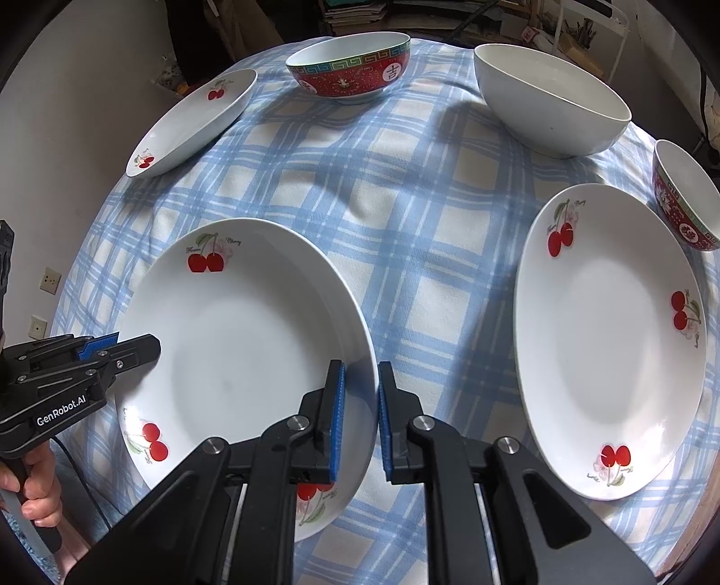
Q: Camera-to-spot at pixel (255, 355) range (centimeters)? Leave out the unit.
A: 14.7
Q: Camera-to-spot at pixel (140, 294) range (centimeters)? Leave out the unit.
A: 14.8
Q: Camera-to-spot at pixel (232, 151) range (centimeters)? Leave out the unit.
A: 19.6
